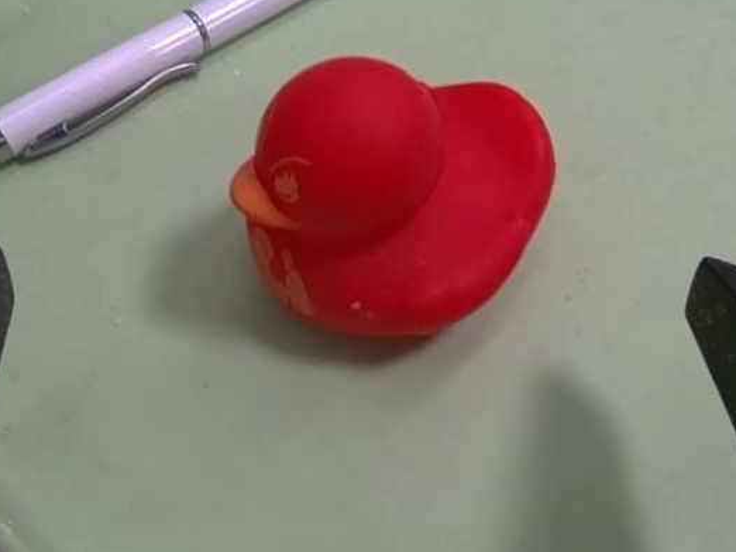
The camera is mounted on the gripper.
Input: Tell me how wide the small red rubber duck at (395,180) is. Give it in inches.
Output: My estimate is 1.8 inches.
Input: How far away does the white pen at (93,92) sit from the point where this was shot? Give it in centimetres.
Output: It's roughly 17.3 centimetres from the lens.
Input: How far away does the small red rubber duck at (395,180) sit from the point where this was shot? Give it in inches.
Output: That's 5.0 inches.
